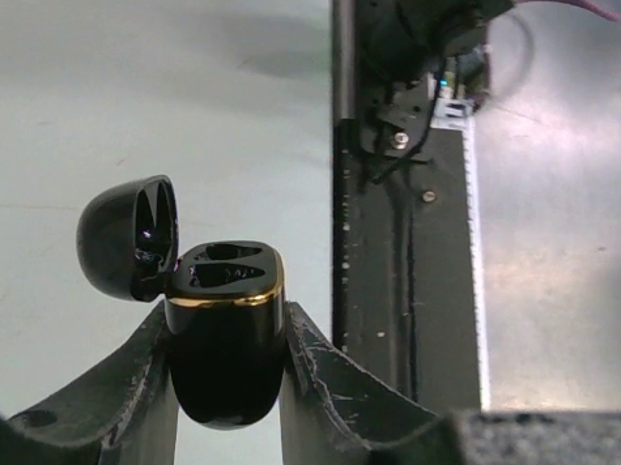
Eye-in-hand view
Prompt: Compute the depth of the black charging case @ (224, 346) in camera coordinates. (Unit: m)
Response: Roughly 0.099 m

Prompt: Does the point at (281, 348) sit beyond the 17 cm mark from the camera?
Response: No

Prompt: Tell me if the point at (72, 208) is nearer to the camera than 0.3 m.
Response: No

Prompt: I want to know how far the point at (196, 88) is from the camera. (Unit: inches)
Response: Roughly 18.1 in

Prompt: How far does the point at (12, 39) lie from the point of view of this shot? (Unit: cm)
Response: Roughly 41.3 cm

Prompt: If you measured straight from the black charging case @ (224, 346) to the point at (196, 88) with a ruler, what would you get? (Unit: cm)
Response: Roughly 39.4 cm

